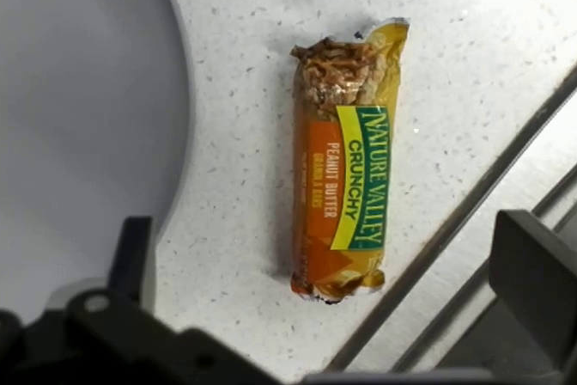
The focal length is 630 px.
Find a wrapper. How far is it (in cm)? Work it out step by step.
Position in the image: (347, 74)
Endpoints: (325, 301), (349, 42)
Size in pixels = sqrt((349 - 325)**2 + (301 - 42)**2) = 260 px
Real size ~ 11.8 cm
Depth = focal length * real size / size in pixels = 630 * 11.8 / 260 = 28.6 cm
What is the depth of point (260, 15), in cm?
27.8
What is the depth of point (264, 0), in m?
0.276
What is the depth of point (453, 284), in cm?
31.3
